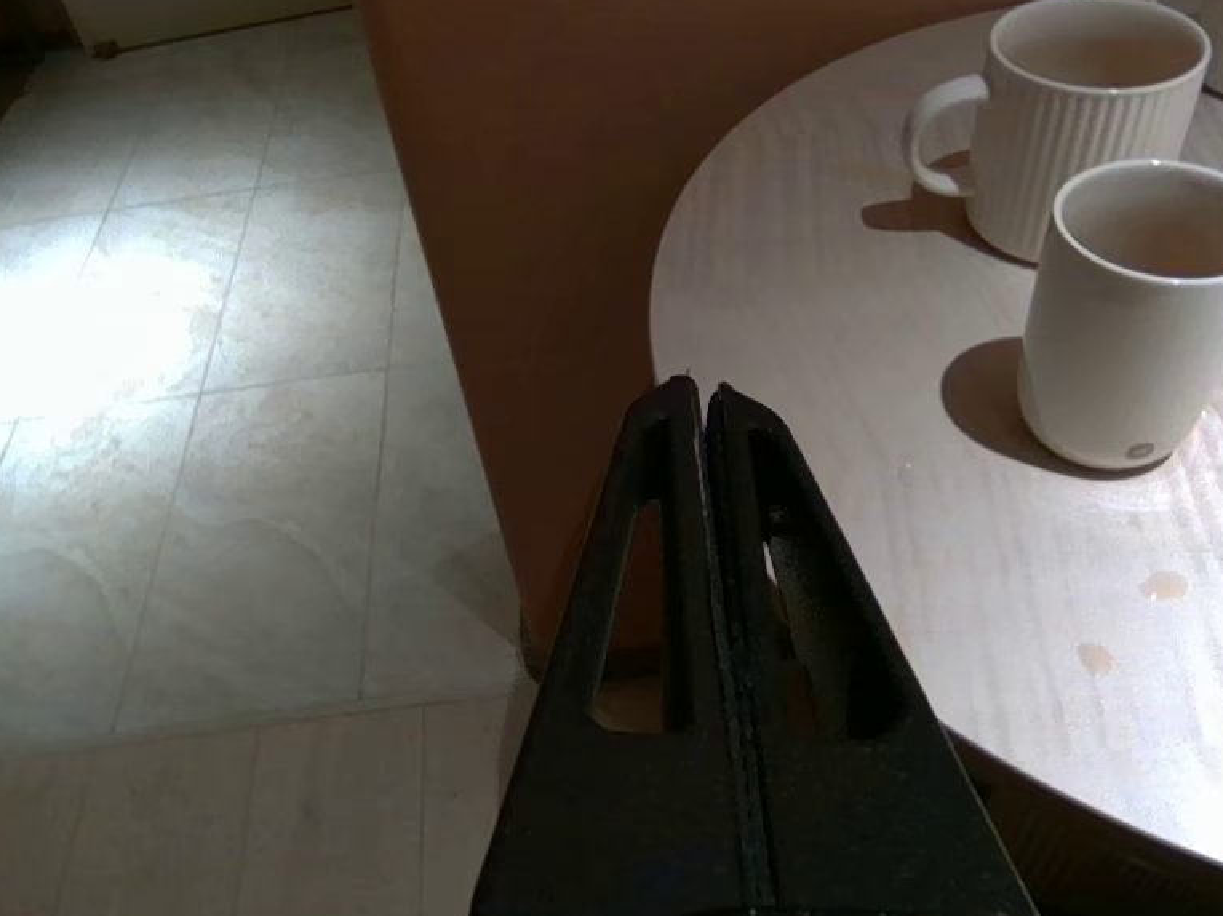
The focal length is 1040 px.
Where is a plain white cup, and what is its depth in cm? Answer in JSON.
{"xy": [1164, 240], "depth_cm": 41.8}
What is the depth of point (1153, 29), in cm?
50.7
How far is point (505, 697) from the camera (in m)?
1.248
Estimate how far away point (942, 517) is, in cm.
43.3
